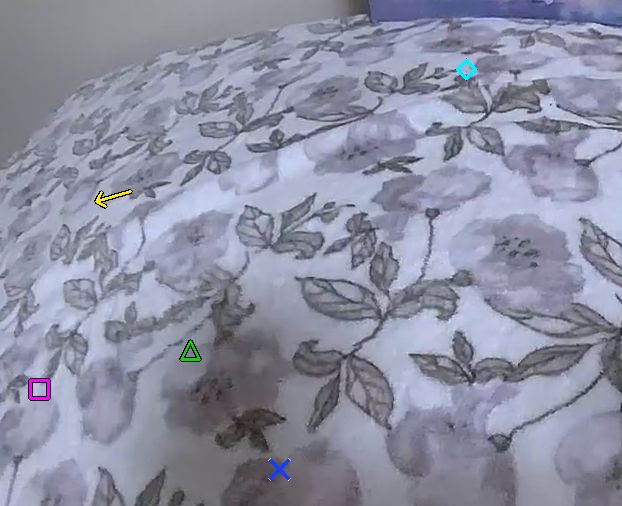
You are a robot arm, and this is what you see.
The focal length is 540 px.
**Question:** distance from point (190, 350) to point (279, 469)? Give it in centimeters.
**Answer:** 9.7 centimeters

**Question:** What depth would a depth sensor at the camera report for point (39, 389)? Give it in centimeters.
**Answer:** 32.7 centimeters

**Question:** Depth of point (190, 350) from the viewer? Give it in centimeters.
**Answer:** 29.7 centimeters

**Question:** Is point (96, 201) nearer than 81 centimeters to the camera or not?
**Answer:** yes

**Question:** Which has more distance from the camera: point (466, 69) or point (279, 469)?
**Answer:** point (466, 69)

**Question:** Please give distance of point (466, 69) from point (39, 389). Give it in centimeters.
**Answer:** 39.7 centimeters

